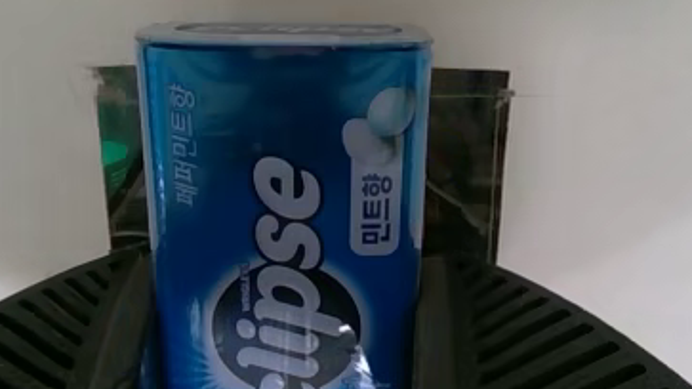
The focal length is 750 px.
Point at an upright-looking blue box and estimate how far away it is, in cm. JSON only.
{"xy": [286, 132], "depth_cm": 10.0}
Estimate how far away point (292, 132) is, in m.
0.100
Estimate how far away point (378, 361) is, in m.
0.112
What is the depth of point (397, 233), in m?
0.106
